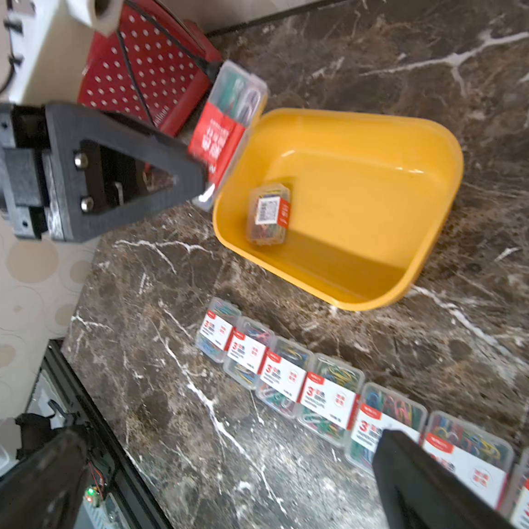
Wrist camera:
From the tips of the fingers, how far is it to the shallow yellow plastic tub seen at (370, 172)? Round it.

32 cm

